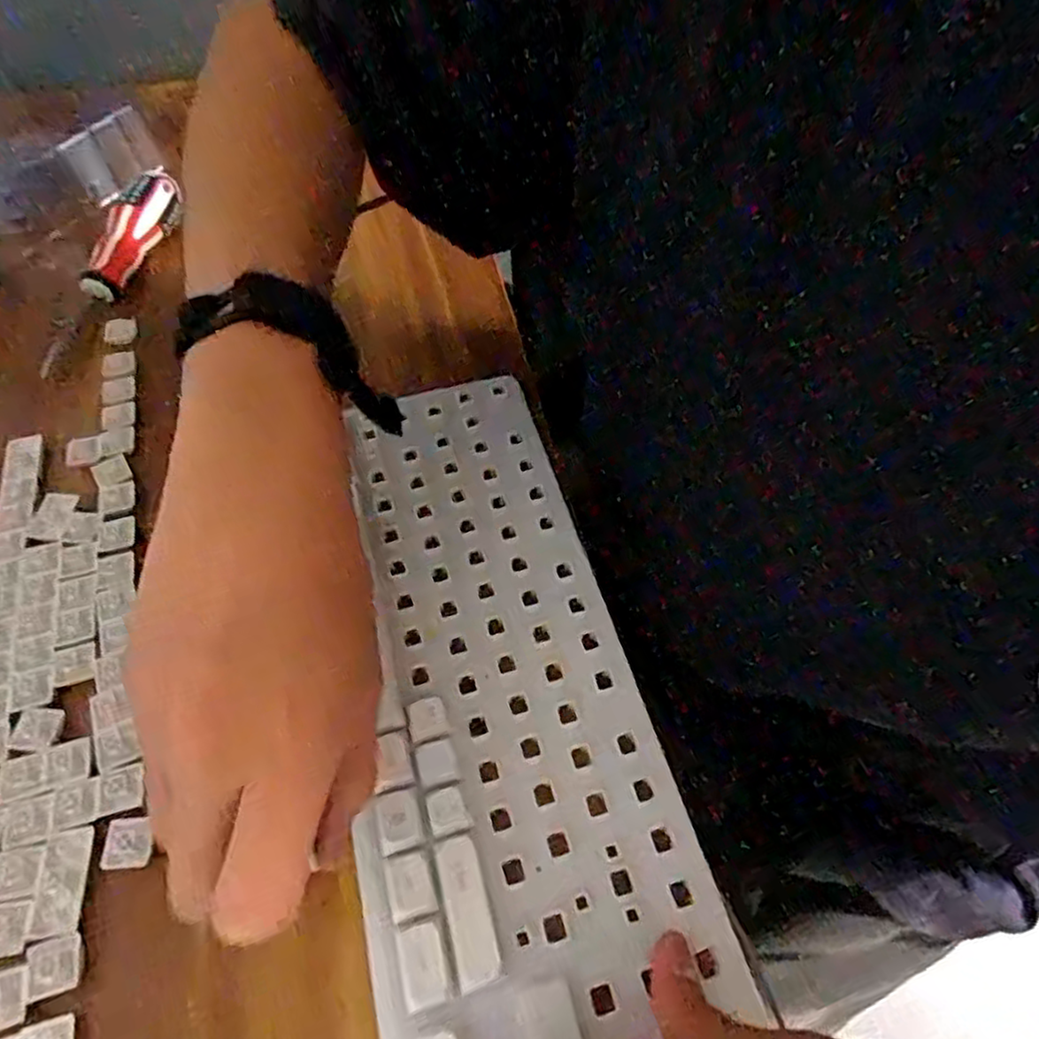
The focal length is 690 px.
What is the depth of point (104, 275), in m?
0.440
